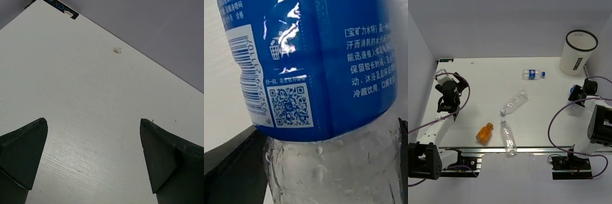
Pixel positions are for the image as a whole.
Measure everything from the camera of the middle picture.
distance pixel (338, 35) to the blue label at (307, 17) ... 1.1 centimeters
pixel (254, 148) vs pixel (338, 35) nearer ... pixel (338, 35)
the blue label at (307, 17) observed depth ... 9.6 centimeters
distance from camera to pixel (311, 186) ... 11.8 centimeters
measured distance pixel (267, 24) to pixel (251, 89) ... 2.4 centimeters
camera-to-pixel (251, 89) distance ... 11.0 centimeters
